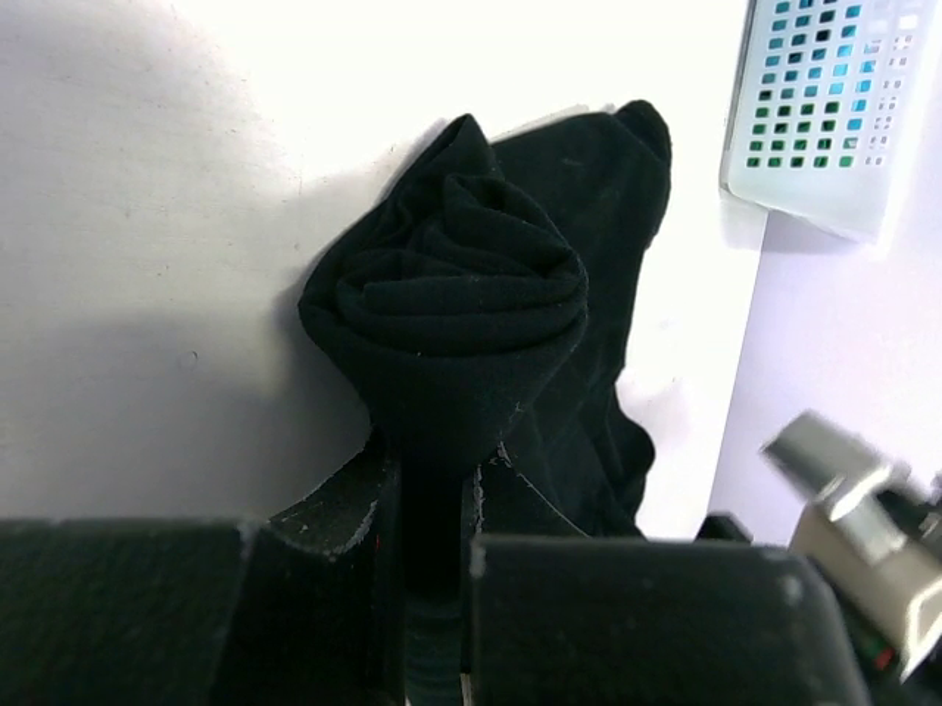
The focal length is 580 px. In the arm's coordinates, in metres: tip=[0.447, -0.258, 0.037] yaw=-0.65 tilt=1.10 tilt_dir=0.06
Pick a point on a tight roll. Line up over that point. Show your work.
Tight roll: at (449, 294)
Where the gripper would land: (376, 406)
Offset right in the image ≈ -0.011 m (measured parallel to the ground, though from here the point appears right of the landing spot)
Offset up in the image ≈ 0.037 m
Image right, in the arm's axes = (cos(yaw), sin(yaw)) = (cos(-0.65), sin(-0.65)) = (0.796, -0.605)
Image up, in the arm's axes = (-sin(yaw), cos(yaw)) = (0.605, 0.796)
Move = offset right × image right + offset up × image up = -0.011 × (0.796, -0.605) + 0.037 × (0.605, 0.796) = (0.014, 0.036) m
Goal = tip + move = (0.447, -0.258) + (0.014, 0.036) = (0.461, -0.222) m
Distance to move = √(0.014² + 0.036²) = 0.039 m
Lined up before moving (within 0.02 m)? 0.039 ≥ 0.02, so no
